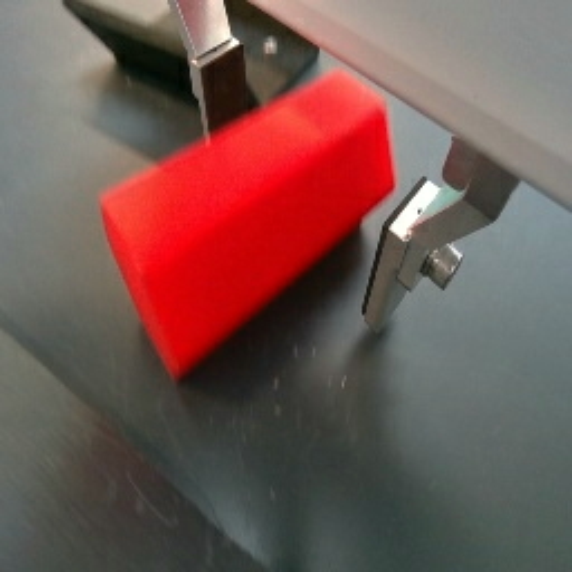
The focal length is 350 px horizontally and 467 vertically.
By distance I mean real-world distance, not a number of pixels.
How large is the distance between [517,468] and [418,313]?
0.165ft

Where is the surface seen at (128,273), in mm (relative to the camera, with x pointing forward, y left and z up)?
(109, 48, 3)

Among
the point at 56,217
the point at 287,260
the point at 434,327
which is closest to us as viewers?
the point at 287,260

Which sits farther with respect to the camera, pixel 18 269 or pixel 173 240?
pixel 18 269

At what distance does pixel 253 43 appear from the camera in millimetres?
241

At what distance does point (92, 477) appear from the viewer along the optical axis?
3.43 inches

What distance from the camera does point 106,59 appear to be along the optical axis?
0.240 metres

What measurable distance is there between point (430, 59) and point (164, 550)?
0.096m

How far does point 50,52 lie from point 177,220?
22.4cm

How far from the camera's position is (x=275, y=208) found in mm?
112

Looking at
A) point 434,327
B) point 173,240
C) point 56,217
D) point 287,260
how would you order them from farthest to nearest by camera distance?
1. point 56,217
2. point 434,327
3. point 287,260
4. point 173,240

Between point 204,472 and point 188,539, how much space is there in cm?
2.4

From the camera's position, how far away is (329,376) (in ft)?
0.413

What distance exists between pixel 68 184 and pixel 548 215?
0.241 meters

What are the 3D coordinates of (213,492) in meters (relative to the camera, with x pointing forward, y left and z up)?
(0.106, 0.020, -0.047)

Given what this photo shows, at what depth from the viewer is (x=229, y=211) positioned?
0.336 ft

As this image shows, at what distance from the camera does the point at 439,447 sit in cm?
11.4

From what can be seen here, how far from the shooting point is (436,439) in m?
0.115

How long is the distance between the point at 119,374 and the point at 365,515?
0.294 ft

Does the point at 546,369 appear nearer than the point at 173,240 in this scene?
No

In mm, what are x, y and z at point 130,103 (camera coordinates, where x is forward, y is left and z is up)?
(213, 91, 84)

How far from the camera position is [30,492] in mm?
78
